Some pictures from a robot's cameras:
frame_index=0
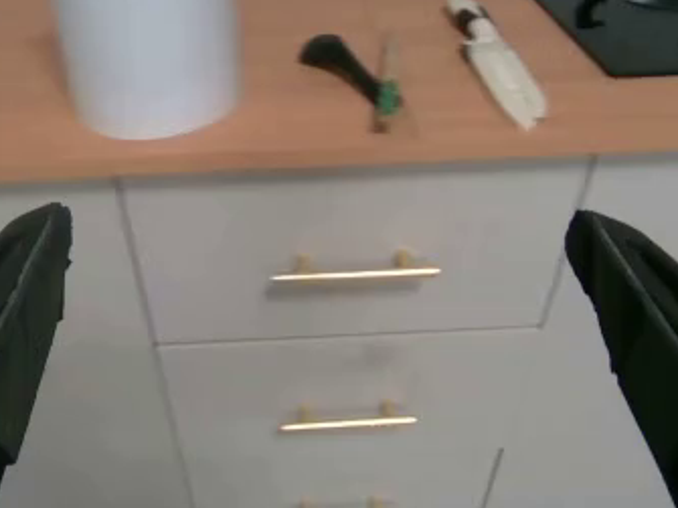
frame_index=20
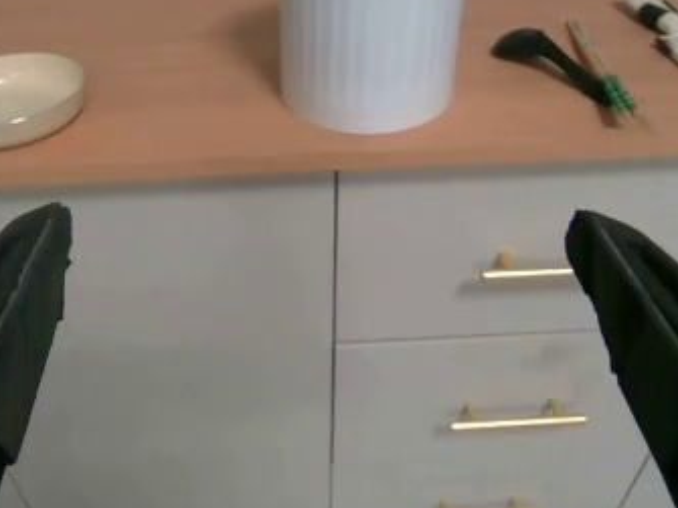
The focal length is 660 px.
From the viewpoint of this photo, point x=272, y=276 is 528 millimeters away.
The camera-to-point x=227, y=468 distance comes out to 705 millimeters.
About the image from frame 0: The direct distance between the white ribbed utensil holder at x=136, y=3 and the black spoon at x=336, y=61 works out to 179 millimeters.
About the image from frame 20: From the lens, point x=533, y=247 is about 536 millimeters away.
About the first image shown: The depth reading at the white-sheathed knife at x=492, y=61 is 534 millimeters.
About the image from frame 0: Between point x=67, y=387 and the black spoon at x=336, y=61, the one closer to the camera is the black spoon at x=336, y=61.
